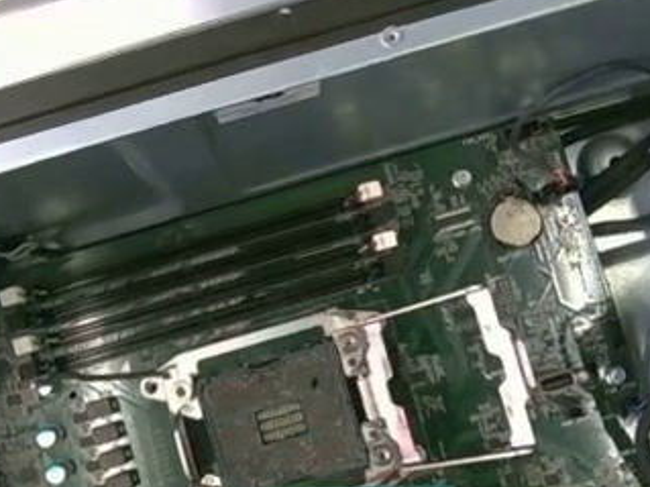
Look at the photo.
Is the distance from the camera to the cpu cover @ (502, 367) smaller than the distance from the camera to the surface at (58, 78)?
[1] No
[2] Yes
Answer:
1
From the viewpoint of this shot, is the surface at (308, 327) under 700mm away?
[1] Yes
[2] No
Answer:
1
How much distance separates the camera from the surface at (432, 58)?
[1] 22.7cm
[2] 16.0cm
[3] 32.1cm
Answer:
1
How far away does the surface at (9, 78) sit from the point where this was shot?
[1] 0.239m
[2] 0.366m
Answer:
2
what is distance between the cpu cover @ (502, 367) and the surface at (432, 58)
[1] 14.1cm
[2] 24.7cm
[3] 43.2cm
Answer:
1
